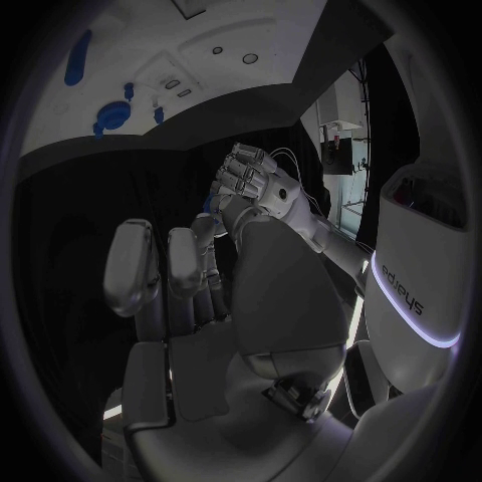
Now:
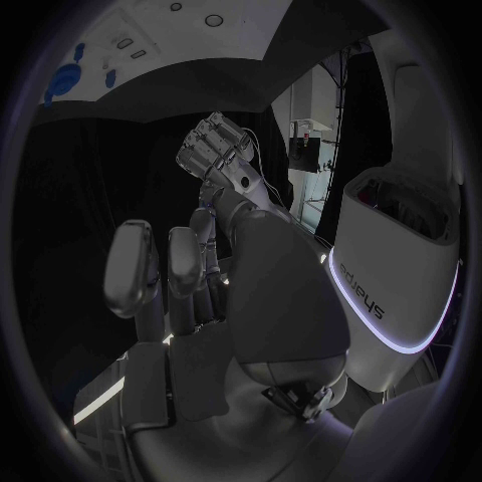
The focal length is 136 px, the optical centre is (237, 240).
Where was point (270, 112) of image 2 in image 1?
[300, 124]
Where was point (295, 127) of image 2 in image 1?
[325, 130]
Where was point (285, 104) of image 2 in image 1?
[312, 111]
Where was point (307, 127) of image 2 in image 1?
[337, 128]
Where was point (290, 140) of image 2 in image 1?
[321, 145]
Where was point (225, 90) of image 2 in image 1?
[259, 112]
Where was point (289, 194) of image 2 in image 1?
[326, 201]
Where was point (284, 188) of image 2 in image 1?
[320, 195]
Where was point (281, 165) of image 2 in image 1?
[315, 172]
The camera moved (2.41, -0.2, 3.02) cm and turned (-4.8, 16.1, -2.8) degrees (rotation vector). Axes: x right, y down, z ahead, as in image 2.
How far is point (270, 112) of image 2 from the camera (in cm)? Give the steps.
In image 1: (300, 124)
Lens distortion: too large to triangulate
Depth ≈ 111.2 cm
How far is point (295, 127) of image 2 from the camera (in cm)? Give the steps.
In image 1: (325, 130)
Lens distortion: too large to triangulate
Depth ≈ 124.0 cm
